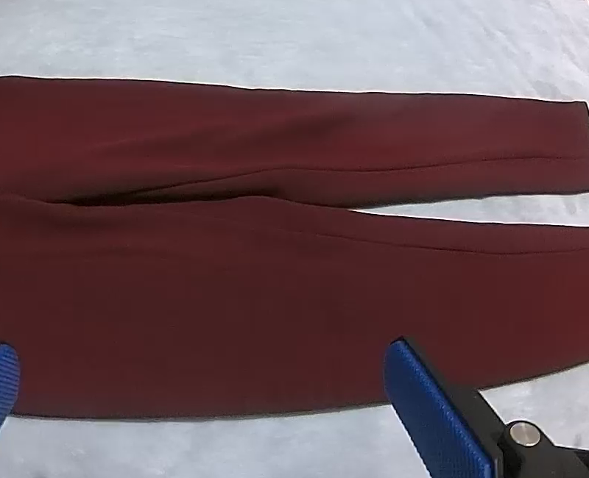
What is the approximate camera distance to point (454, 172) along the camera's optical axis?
0.409 meters

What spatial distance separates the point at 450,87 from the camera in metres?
0.505

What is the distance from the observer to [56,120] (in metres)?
0.371

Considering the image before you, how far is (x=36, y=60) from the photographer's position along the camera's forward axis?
0.443 m

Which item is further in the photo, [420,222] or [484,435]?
[420,222]

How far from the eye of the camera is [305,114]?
16.81 inches

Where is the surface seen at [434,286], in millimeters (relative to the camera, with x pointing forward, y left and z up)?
(342, -109, -37)

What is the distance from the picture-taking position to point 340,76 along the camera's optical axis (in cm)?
49.1

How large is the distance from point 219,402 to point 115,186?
18.5 cm

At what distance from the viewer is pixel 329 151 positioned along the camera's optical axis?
40.5 cm

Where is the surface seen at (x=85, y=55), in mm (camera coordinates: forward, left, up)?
(459, 237, 215)

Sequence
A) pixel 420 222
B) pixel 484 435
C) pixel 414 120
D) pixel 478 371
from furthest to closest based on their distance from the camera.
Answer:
pixel 414 120
pixel 420 222
pixel 478 371
pixel 484 435

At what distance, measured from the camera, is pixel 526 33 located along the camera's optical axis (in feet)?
1.999

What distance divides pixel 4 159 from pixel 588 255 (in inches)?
21.79

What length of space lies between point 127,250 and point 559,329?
359mm

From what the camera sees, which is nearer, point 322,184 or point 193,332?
point 193,332

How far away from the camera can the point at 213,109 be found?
0.416 meters

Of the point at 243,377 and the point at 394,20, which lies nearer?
the point at 243,377

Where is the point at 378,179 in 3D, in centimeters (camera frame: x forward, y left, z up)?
(39.1, -7.4, 5.0)

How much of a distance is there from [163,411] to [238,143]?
233 millimetres

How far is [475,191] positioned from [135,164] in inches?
12.09

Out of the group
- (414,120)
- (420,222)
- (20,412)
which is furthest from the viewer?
(414,120)

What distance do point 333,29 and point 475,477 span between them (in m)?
0.566
